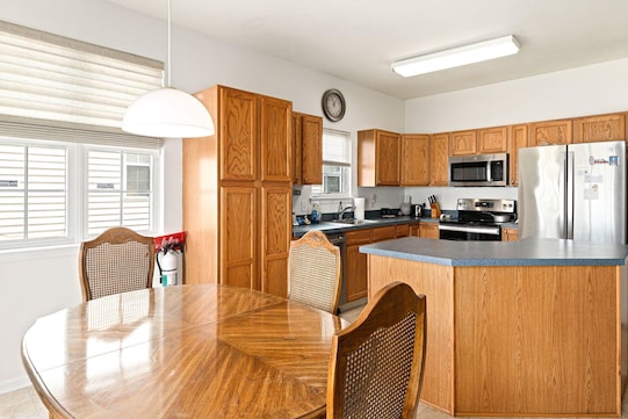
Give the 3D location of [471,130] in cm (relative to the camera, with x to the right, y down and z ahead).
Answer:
(212, -106, 509)

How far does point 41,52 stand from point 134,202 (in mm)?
1238

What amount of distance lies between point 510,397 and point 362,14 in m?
2.97

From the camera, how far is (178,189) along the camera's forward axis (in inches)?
139

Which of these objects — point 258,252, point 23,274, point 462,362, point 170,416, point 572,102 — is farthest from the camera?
point 572,102

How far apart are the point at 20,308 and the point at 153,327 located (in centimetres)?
171

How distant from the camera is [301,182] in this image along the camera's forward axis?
422 centimetres

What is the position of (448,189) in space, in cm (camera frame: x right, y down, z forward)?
(199, -29, 564)

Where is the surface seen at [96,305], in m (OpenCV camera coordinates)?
(-1.06, 0.47, 1.99)

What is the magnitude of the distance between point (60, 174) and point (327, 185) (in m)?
2.95

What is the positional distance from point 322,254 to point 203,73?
2.34 m

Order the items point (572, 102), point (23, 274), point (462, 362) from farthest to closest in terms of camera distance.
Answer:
point (572, 102) > point (23, 274) > point (462, 362)

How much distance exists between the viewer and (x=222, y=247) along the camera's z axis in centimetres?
318

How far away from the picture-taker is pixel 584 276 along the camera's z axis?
7.19ft

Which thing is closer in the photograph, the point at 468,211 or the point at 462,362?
the point at 462,362

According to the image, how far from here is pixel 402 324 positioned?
1.01m

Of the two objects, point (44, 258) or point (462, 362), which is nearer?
point (462, 362)

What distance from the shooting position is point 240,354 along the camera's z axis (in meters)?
1.40

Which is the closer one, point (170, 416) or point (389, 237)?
point (170, 416)

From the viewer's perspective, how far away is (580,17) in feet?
10.3

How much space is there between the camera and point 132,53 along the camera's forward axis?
3.19m

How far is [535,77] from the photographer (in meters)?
4.76

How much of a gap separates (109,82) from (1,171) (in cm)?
96
